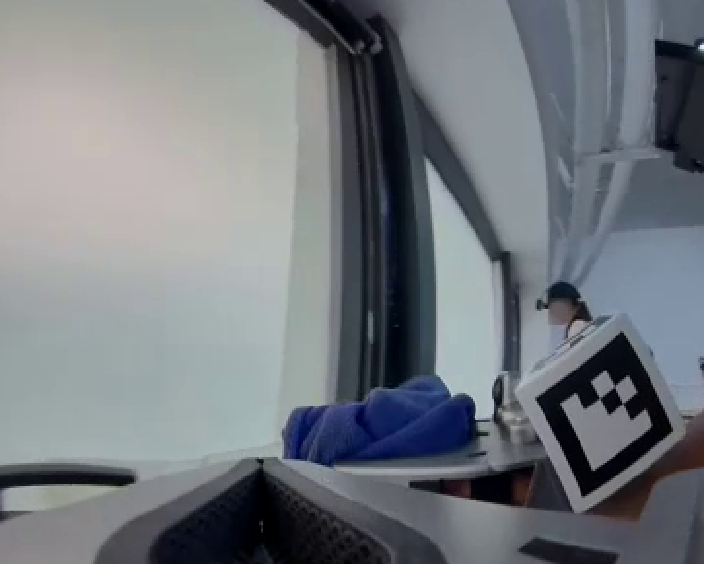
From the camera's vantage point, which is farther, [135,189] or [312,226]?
[312,226]

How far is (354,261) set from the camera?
0.421 m

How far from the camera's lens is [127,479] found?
139 mm

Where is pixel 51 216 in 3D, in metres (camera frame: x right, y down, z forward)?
(-0.226, -0.061, 0.150)

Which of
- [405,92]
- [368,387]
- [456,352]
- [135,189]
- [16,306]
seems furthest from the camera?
[456,352]

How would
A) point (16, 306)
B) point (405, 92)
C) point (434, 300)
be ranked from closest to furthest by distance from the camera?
point (16, 306) → point (434, 300) → point (405, 92)

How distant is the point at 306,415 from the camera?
20.8cm

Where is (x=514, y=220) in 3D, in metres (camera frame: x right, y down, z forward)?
(0.826, -0.313, 1.491)

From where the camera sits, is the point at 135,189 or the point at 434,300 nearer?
the point at 135,189

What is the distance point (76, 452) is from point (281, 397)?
0.229 metres

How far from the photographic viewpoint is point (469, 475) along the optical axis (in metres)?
0.135

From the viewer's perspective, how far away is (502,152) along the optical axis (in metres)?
0.999

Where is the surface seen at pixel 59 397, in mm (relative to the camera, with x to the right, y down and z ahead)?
(-214, 85, 137)

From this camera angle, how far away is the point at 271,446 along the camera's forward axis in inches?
12.03

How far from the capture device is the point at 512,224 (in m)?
1.542

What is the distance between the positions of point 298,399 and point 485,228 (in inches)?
59.01

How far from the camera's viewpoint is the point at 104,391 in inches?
6.61

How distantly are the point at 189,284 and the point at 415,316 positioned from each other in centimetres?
28.6

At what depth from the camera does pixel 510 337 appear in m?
1.890

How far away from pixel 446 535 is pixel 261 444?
0.298 meters

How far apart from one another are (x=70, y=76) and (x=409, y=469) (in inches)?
16.11

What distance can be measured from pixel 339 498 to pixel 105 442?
223 millimetres

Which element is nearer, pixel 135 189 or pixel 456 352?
pixel 135 189
